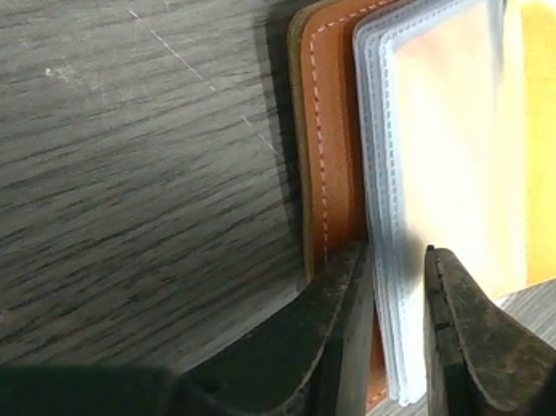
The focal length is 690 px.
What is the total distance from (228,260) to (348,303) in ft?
0.10

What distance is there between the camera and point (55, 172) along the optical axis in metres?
0.11

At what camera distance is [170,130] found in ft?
0.38

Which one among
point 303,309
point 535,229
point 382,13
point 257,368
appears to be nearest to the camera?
point 257,368

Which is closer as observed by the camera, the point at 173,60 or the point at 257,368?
the point at 257,368

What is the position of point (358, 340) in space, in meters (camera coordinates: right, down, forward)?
(0.014, 0.022, 0.115)

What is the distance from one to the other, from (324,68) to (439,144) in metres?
0.04

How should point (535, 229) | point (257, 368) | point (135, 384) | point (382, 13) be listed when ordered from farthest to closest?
point (535, 229) > point (382, 13) > point (257, 368) > point (135, 384)

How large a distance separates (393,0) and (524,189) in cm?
6.8

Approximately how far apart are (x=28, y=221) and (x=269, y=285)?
0.05m

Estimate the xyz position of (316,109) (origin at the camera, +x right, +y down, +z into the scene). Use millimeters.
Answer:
(7, -18, 126)

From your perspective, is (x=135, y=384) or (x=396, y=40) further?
(x=396, y=40)

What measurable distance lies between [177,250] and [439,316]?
0.156ft

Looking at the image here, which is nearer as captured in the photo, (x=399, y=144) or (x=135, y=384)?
(x=135, y=384)

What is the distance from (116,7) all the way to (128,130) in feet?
0.06

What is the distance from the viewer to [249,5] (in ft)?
0.38

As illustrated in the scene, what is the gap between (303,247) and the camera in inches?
5.66

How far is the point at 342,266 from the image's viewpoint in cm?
12.8

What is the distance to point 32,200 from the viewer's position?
105 millimetres

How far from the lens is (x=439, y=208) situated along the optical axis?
151 mm

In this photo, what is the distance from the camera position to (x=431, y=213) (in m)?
0.15

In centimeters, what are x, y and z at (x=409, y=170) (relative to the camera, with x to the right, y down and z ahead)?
(2.7, -0.8, 13.9)

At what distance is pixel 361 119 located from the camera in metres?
0.13
